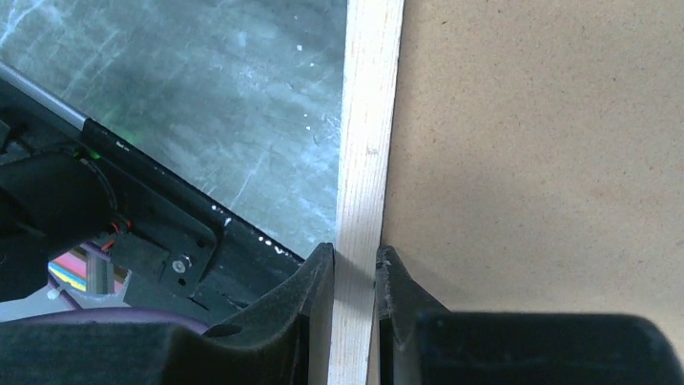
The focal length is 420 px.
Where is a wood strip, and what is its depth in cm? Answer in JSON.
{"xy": [377, 25], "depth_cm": 11.6}
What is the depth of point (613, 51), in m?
0.125
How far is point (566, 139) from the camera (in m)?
0.137
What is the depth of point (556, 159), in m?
0.140
